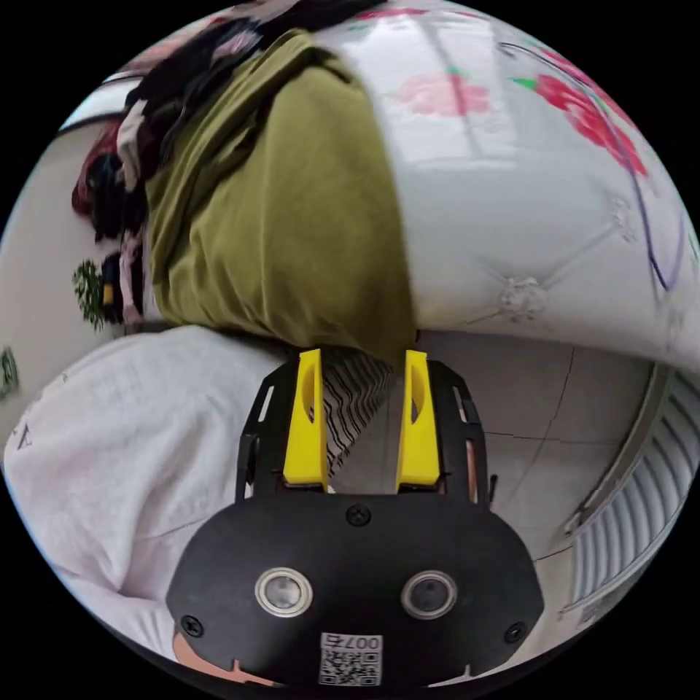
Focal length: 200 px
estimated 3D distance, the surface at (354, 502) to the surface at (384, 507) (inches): 0.3
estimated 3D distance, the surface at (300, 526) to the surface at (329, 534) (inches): 0.3
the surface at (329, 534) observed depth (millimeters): 40
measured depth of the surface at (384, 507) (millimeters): 45
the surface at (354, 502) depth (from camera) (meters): 0.047
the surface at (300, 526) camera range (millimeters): 41
